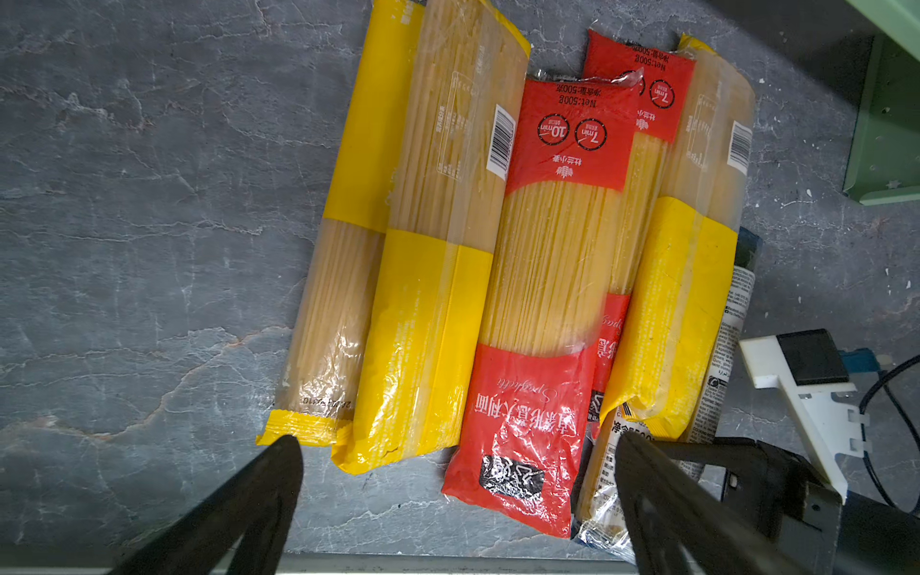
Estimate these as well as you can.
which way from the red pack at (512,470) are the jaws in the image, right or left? Left.
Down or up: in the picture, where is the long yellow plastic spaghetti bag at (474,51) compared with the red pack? Up.
